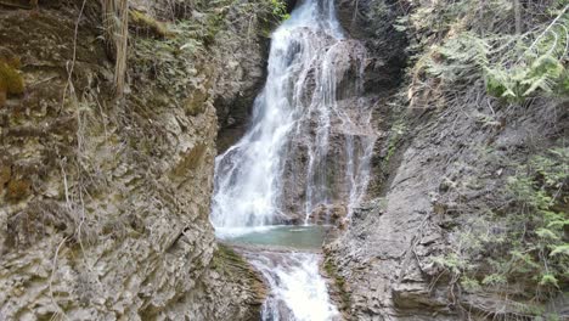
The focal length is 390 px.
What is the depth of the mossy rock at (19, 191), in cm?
248.0
